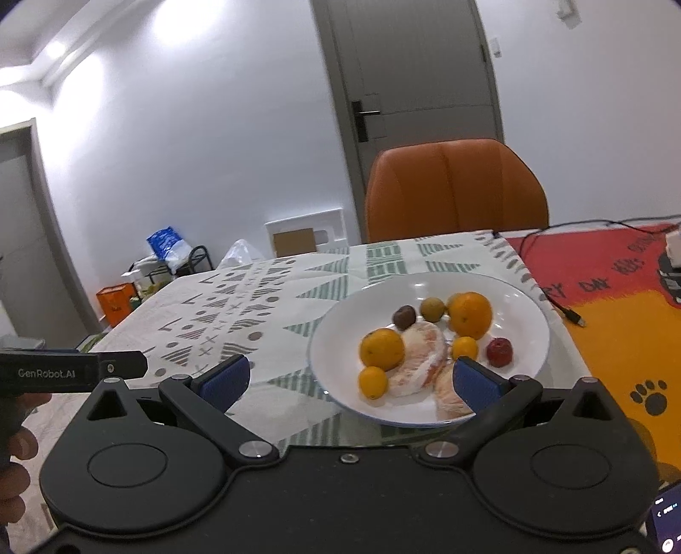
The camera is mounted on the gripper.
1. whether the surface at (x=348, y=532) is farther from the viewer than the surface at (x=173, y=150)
Nope
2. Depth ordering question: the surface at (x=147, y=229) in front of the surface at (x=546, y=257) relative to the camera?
Nope
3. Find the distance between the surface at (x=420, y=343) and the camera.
0.9 ft
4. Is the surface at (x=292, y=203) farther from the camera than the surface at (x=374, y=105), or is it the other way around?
The surface at (x=292, y=203)
